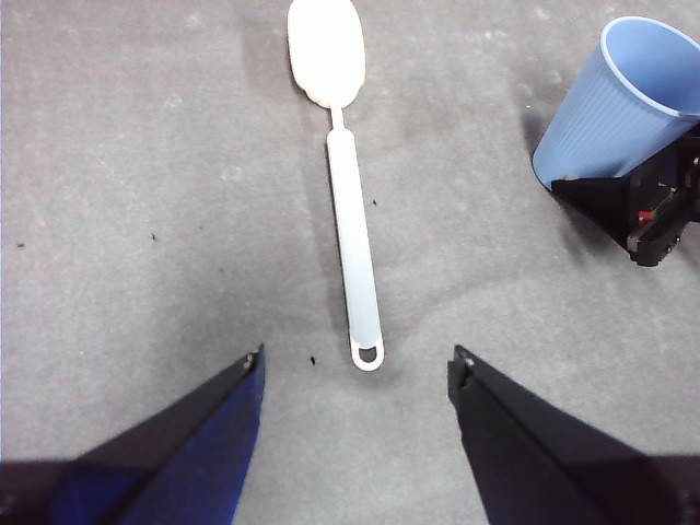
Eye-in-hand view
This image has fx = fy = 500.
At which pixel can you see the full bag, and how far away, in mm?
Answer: I'd need a view that shows the full bag, and this one doesn't.
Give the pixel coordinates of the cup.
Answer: column 613, row 109
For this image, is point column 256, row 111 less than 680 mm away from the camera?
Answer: Yes
